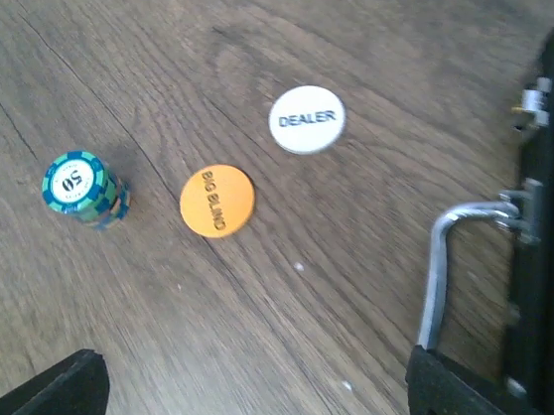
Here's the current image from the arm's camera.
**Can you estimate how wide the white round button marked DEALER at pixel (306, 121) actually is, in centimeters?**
4.7 cm.

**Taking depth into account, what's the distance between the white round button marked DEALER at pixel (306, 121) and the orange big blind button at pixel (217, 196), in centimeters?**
7.3 cm.

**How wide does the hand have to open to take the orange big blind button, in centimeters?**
4.7 cm.

